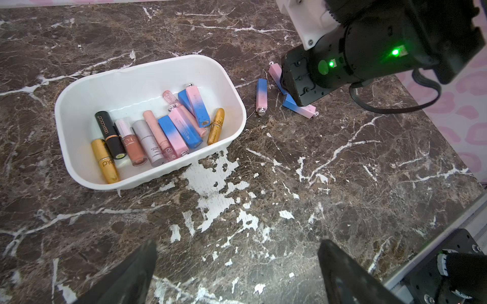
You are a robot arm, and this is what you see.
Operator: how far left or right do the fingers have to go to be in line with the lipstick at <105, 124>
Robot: 211 mm to the left, approximately.
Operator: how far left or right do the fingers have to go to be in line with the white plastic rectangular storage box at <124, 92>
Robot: 192 mm to the left, approximately.
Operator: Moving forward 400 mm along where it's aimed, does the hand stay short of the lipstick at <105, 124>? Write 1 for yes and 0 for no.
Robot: 0
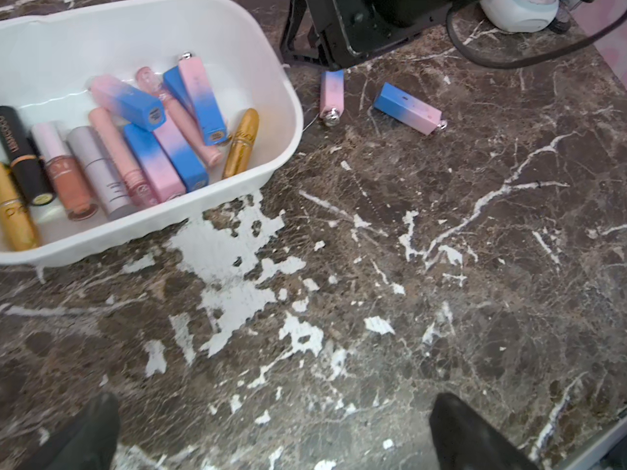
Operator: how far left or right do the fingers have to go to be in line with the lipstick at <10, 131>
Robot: 204 mm to the left, approximately.
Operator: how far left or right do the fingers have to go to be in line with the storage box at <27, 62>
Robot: 193 mm to the left, approximately.
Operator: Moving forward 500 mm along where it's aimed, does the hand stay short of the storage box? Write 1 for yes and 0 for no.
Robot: 0
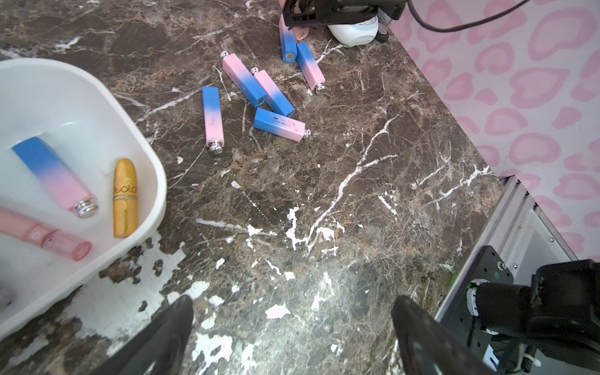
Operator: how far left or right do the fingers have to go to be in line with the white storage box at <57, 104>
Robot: 220 mm to the left, approximately.
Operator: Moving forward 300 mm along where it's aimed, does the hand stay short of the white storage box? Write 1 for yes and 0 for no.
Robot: 0
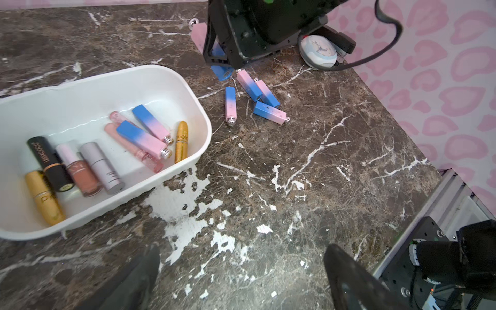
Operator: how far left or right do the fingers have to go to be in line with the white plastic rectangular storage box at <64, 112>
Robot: 253 mm to the left, approximately.
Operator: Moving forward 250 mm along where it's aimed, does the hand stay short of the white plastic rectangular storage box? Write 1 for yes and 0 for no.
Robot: 0
